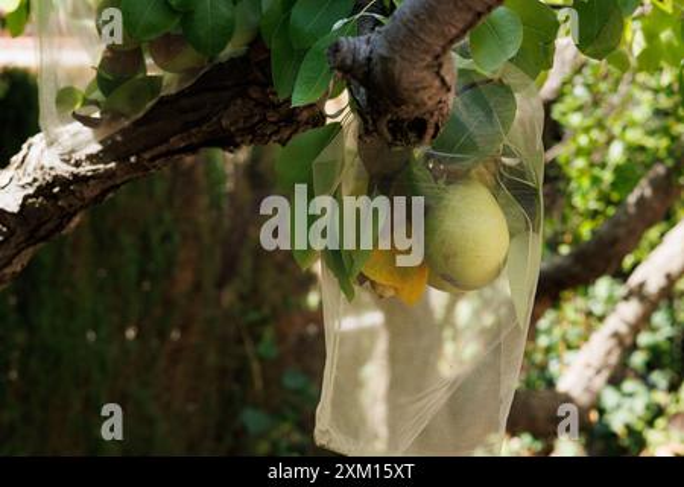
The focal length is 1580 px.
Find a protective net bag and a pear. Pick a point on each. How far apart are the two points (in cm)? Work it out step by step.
Protective net bag: at (449, 299), depth: about 121.7 cm
Pear: at (465, 238), depth: about 109.6 cm
Difference across the image: about 4.7 cm
Depth difference = 121.7 - 109.6 = 12.1 cm
Total distance = sqrt(difference across the image^2 + depth difference^2) = sqrt(4.7^2 + 12.1^2) = 13.0 cm
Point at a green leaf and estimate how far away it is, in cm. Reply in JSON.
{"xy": [478, 124], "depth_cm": 113.4}
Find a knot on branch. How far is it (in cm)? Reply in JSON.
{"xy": [395, 90], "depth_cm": 102.9}
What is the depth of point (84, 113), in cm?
136.9
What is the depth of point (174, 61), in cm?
130.6
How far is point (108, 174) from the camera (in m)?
1.453
